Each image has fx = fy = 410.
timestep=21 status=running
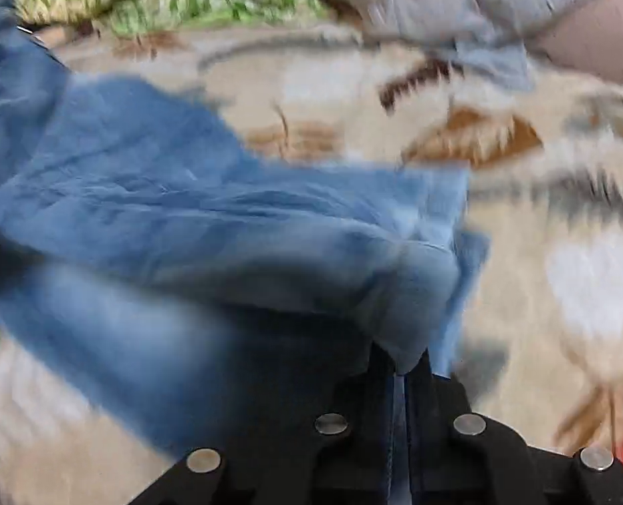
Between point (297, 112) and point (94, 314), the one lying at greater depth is point (297, 112).
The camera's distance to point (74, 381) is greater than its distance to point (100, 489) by 0.032 meters.
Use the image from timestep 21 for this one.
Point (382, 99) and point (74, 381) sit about 0.336 meters from each other.
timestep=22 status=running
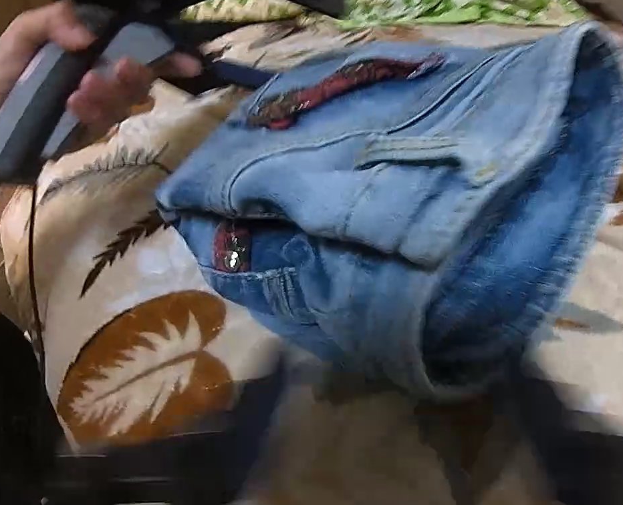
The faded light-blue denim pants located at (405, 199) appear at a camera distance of 0.116 meters.
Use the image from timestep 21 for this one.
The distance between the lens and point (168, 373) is 0.177 meters.
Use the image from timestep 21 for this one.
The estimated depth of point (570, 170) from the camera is 0.295 meters.
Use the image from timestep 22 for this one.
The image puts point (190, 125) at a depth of 0.377 meters.
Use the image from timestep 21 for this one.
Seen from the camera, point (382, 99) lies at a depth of 0.361 meters.
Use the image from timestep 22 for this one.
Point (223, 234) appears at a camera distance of 0.191 meters.
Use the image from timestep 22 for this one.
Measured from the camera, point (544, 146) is 0.116 meters away.
